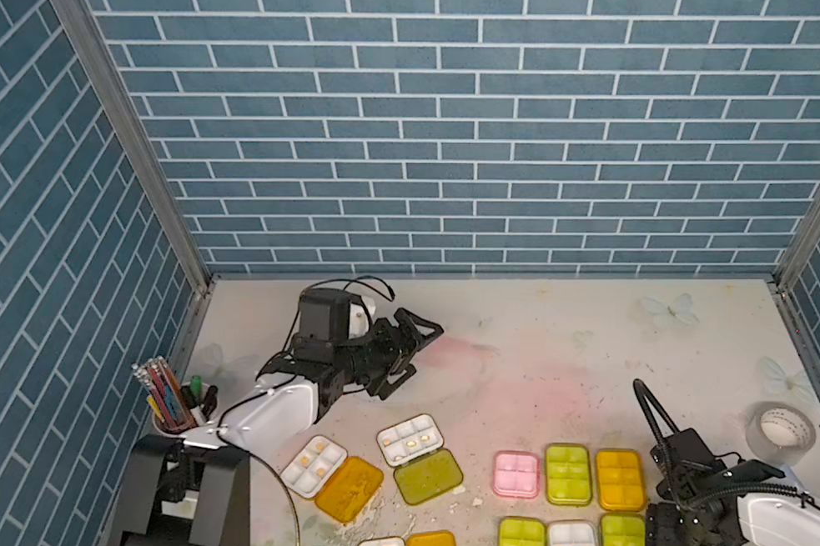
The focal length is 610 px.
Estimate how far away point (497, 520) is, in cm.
91.1
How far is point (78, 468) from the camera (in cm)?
88.5
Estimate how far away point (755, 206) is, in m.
1.144
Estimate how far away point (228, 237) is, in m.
1.202
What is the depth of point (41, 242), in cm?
81.2
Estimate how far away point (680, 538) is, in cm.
79.5
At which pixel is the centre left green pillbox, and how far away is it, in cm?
(424, 468), 97.2 cm
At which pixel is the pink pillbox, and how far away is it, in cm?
(514, 475), 94.9 cm
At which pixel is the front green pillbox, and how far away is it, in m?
(521, 540), 0.882 m
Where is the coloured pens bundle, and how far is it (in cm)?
(178, 406), 89.6 cm
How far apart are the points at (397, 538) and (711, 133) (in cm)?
82.4
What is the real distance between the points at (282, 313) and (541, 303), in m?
0.503
